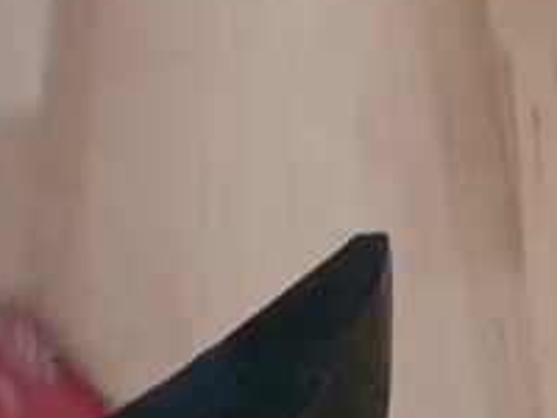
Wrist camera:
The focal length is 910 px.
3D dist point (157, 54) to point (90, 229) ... 0.058 meters
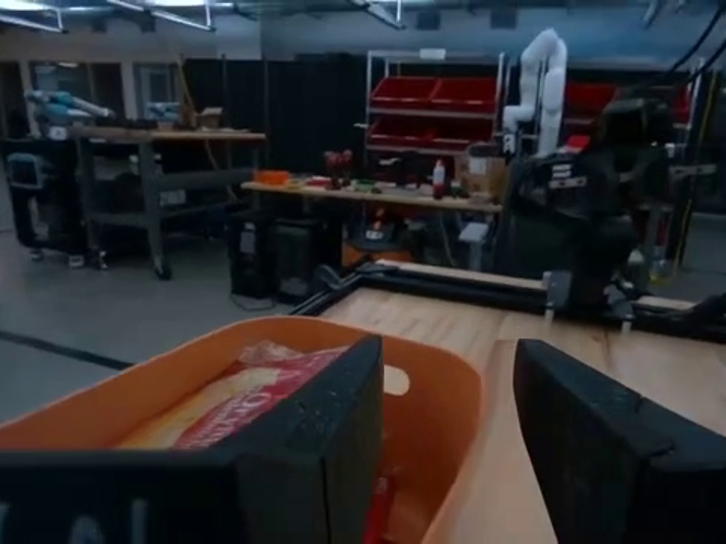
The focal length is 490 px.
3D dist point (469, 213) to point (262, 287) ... 1.390 meters
